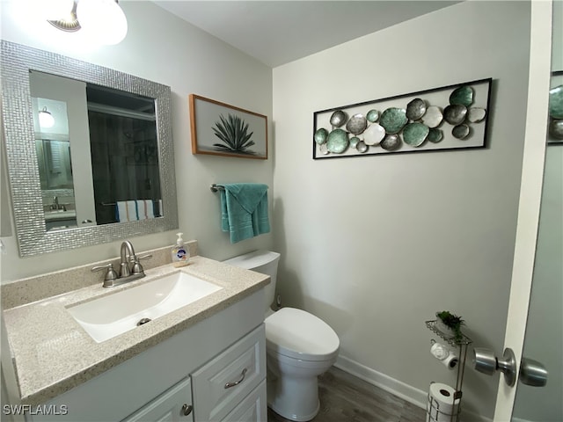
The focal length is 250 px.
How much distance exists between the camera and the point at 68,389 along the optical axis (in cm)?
54

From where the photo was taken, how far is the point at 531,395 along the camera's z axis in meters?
0.59

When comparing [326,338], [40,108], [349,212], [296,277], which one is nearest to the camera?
[40,108]

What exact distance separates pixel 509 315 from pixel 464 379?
106 cm

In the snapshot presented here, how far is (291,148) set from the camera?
1.81m

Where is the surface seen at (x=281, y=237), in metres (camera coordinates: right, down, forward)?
(0.00, 0.21, 1.96)

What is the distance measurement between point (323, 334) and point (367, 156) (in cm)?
106

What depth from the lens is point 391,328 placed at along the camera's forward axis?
1.51 meters

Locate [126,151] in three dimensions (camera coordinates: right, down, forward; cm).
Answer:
(-71, -27, 112)

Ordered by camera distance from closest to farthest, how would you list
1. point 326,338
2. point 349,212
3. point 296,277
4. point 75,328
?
point 75,328 → point 326,338 → point 349,212 → point 296,277

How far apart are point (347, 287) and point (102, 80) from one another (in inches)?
67.4

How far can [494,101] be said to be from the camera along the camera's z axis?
1.15 metres

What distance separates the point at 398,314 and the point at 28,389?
5.22 ft

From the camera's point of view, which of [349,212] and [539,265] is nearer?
[539,265]

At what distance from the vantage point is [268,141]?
6.08 ft

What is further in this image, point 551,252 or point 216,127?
point 216,127

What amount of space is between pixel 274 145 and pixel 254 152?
24cm

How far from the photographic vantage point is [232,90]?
1.56 m

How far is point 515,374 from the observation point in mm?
523

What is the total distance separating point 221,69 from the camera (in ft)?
4.89

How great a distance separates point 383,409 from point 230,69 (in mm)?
2250

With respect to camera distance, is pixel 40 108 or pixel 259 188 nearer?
pixel 40 108

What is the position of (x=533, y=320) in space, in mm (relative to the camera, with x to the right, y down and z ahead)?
(551, 239, 537)
